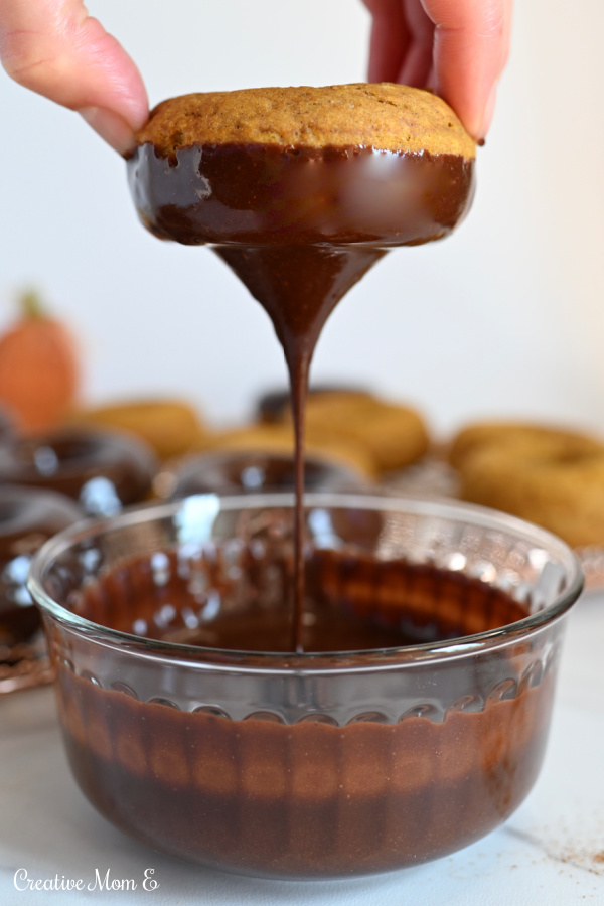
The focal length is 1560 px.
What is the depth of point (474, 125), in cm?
38.0
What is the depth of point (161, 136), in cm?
36.3
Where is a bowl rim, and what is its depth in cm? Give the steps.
Position in the image: (309, 659)
Endpoints: (27, 587), (583, 583)
Size in pixels = sqrt((583 - 27)**2 + (587 - 583)**2) = 556 px
Physical size ~ 13.1 cm
Distance from the camera = focal length * physical size / size in pixels = 1560 * 13.1 / 556 = 36.8 cm
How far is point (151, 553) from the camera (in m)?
0.463
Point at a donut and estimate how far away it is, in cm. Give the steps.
Position in the image: (303, 167)
Endpoints: (128, 170), (472, 164)
Size in pixels = sqrt((472 - 128)**2 + (170 - 164)**2) = 344 px
Physical size ~ 7.8 cm
Distance from the camera = focal length * physical size / size in pixels = 1560 * 7.8 / 344 = 35.4 cm
